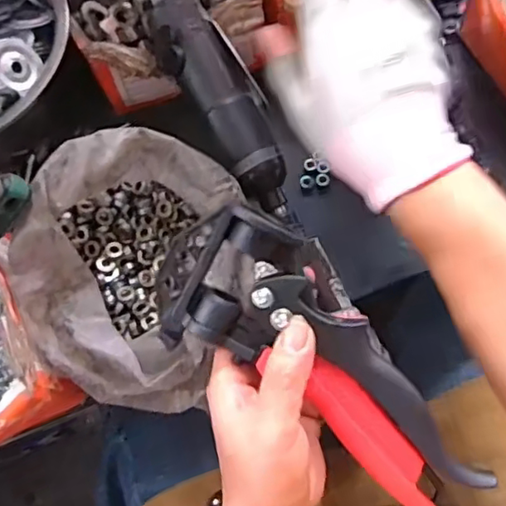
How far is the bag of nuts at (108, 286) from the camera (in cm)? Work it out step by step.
Edge pixels: (130, 125), (132, 409)
Physical span ≈ 17.3 cm
Span in pixels = sqrt((132 - 130)^2 + (409 - 125)^2) = 284 px
Focal length ≈ 590 px
Depth = focal length * physical span / span in pixels = 590 * 17.3 / 284 = 35.9 cm
